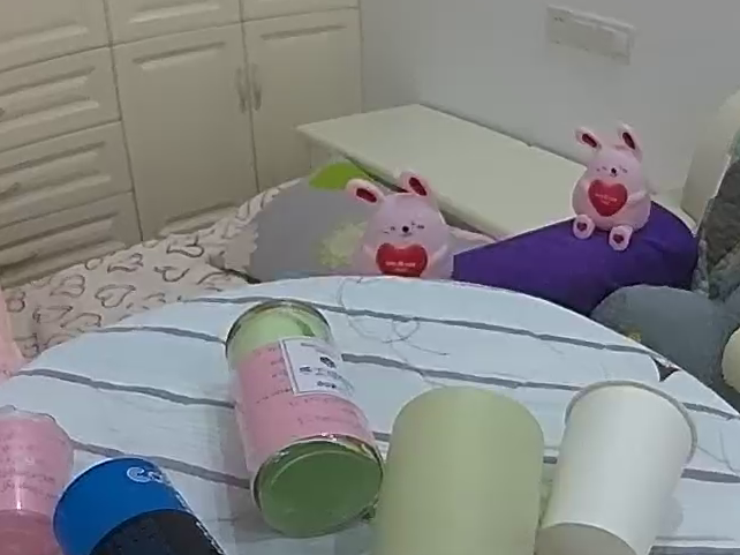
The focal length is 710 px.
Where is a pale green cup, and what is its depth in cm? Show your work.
Location: (462, 478)
Endpoints: (377, 506), (536, 531)
Span in pixels = √((536 - 377)² + (531 - 506)²) = 161 px
True span ≈ 7.0 cm
Depth = focal length × true span / span in pixels = 710 × 7.0 / 161 = 30.9 cm
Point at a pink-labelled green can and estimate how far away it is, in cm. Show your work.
Location: (315, 462)
Endpoints: (239, 431), (359, 404)
Span in pixels = √((359 - 239)² + (431 - 404)²) = 123 px
True span ≈ 6.3 cm
Depth = focal length × true span / span in pixels = 710 × 6.3 / 123 = 36.4 cm
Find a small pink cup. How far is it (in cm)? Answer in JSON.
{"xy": [14, 457], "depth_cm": 32.8}
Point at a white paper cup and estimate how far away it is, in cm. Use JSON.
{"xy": [628, 441], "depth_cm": 32.0}
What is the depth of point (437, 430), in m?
0.322
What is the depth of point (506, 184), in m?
1.406
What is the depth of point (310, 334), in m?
0.406
